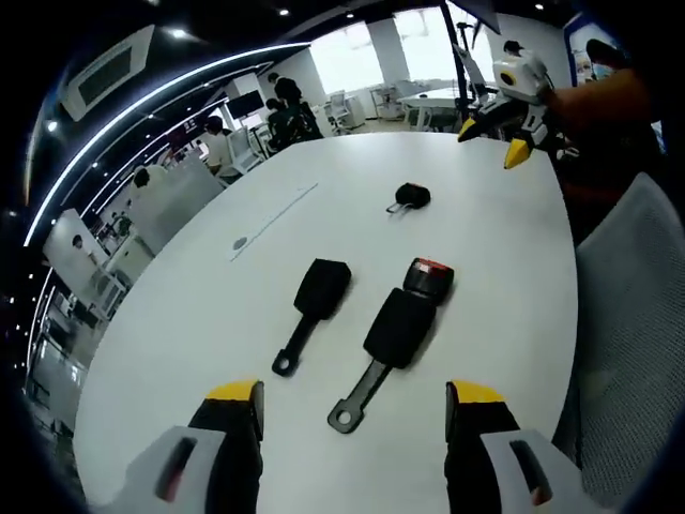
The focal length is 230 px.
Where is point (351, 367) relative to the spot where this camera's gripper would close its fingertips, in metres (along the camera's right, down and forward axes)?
(-0.004, 0.038, 0.104)

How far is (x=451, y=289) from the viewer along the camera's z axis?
0.248 m

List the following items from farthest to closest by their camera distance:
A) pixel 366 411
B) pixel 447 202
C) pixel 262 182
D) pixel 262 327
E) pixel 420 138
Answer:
pixel 262 182, pixel 420 138, pixel 447 202, pixel 262 327, pixel 366 411

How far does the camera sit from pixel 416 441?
15.5cm

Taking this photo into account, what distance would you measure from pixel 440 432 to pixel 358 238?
282 mm

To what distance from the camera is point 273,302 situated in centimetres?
30.5

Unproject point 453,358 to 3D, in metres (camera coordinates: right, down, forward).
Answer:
(0.099, 0.083, 0.197)

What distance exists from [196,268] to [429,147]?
2.216ft

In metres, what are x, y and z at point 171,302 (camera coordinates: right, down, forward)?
(-0.399, 0.064, 0.385)

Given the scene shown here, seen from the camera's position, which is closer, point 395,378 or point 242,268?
point 395,378

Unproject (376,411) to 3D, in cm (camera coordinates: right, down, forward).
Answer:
(2.3, 12.9, 18.4)

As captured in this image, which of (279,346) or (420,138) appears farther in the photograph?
(420,138)

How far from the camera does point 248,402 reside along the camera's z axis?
77 millimetres

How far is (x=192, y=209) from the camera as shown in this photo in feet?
2.616

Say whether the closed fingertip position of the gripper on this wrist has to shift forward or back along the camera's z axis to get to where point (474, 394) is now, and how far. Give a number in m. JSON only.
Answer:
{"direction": "back", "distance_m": 0.034}

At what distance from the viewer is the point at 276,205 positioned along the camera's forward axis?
51.2 cm

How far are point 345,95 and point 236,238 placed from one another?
16.258ft

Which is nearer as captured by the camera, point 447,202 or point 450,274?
point 450,274

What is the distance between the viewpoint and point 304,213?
17.38 inches

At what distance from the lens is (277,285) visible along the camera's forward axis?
1.068 feet

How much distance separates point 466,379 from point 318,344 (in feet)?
0.531

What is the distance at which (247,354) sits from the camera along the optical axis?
0.258 metres

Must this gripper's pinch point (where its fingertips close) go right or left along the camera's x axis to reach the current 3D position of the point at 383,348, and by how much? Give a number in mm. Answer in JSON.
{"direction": "right", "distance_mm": 26}

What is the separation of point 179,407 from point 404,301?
1.151ft

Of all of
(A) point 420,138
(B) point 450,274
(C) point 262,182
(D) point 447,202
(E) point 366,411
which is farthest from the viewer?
(C) point 262,182

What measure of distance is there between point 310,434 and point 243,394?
0.474ft

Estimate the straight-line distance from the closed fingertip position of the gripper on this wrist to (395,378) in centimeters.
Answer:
10.3
